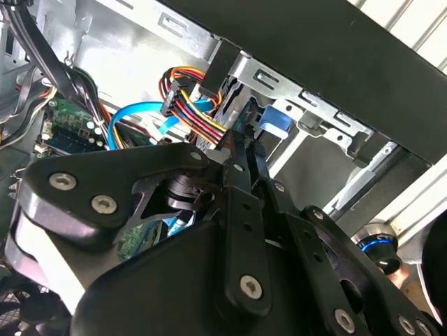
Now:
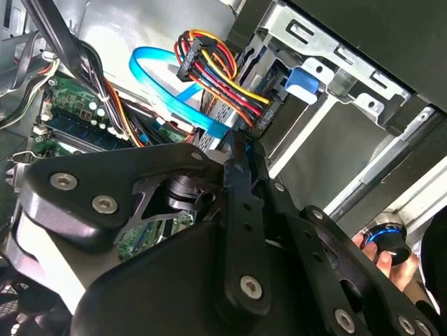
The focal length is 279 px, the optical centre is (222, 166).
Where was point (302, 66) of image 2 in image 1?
[273, 105]
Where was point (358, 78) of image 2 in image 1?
[323, 117]
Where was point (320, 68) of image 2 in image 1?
[289, 107]
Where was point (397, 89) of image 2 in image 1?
[360, 127]
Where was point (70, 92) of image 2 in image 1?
[69, 112]
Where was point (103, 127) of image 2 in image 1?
[100, 144]
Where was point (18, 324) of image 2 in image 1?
[20, 331]
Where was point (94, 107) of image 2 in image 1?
[92, 126]
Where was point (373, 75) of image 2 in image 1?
[336, 115]
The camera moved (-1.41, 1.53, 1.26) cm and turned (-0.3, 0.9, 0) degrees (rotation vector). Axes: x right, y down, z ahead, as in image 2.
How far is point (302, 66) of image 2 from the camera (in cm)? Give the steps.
Same point in image 1: (273, 105)
Lens distortion: small
Without the rotation = (273, 105) rotated by (0.3, -0.9, 0) degrees = (269, 104)
Parallax in y = 104 - 66 = 38 px
Pixels from centre = 104 - 166 = -62 px
Depth = (focal length · move down - pixels from centre · move ahead) / parallax = (279 · 1.53 - (-62) · 1.26) / 38 = (426.87 - (-78.12)) / 38 = 504.99 / 38 = 13.3 cm
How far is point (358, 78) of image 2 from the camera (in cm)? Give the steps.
Same point in image 1: (323, 117)
Lens distortion: small
Without the rotation = (323, 117) rotated by (0.3, -0.9, 0) degrees = (318, 116)
Parallax in x = 318 - 358 = -40 px
Pixels from centre = 318 - 222 = 96 px
Depth = (focal length · move right - pixels from centre · move ahead) / parallax = (279 · (-1.41) - 96 · 1.26) / (-40) = (-393.39 - 120.96) / (-40) = -514.35 / (-40) = 12.9 cm
